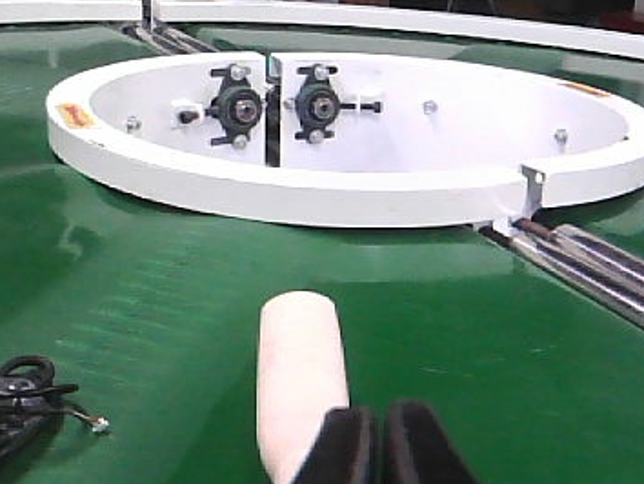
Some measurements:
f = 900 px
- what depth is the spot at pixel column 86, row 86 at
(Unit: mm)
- 946 millimetres
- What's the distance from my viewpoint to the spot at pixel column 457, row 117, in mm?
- 1215 millimetres
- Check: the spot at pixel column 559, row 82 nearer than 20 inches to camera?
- No
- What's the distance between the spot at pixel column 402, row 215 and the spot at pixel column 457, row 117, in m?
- 0.548 metres
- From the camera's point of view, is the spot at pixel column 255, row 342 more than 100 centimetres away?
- No
